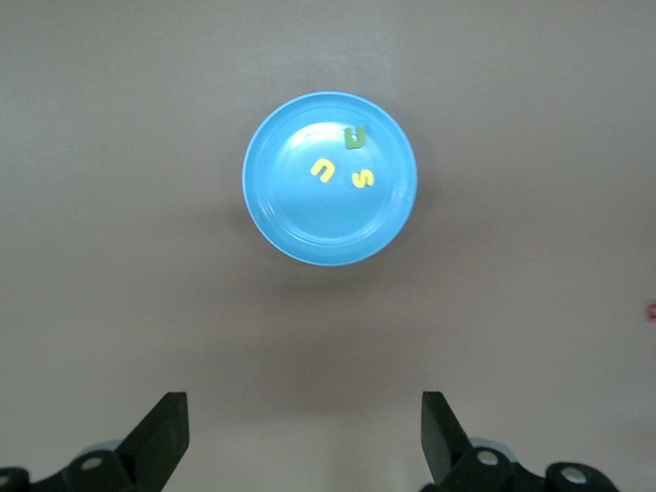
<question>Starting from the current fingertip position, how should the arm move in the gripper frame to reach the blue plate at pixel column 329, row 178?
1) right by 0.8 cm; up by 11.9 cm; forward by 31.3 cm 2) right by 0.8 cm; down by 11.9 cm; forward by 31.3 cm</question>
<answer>1</answer>
